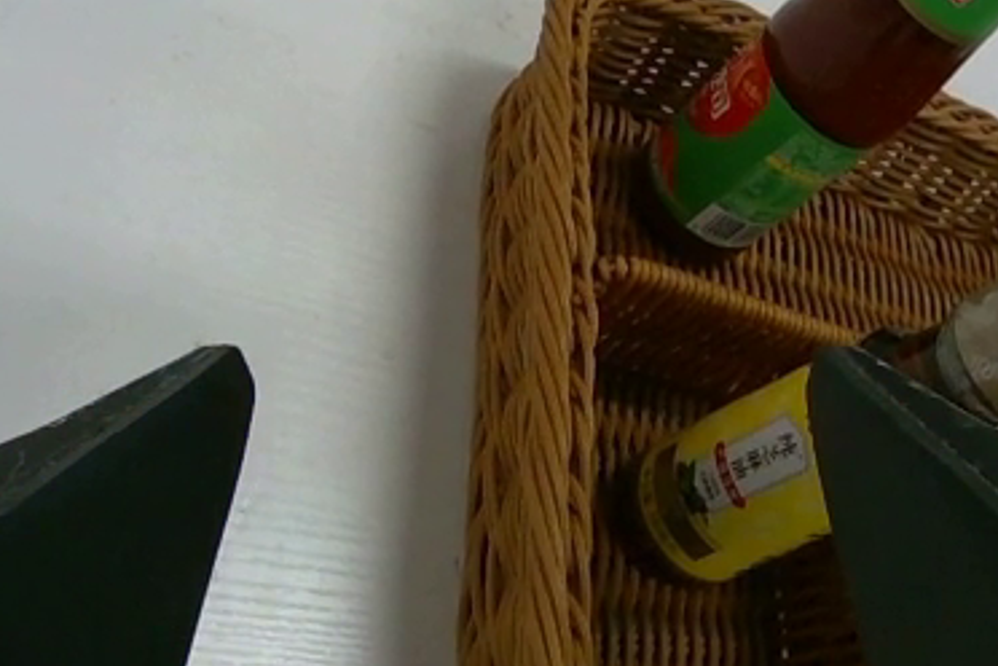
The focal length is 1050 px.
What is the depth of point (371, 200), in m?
0.333
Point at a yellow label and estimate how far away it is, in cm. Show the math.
Location: (728, 495)
Edges: (710, 414), (780, 553)
Span in pixels = sqrt((780 - 710)**2 + (553 - 414)**2) = 156 px
True span ~ 4.0 cm
Depth = focal length * true span / span in pixels = 1050 * 4.0 / 156 = 26.9 cm
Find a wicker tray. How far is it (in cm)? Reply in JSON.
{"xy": [645, 653], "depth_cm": 29.6}
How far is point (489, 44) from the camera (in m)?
0.394
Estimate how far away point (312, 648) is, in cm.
25.9
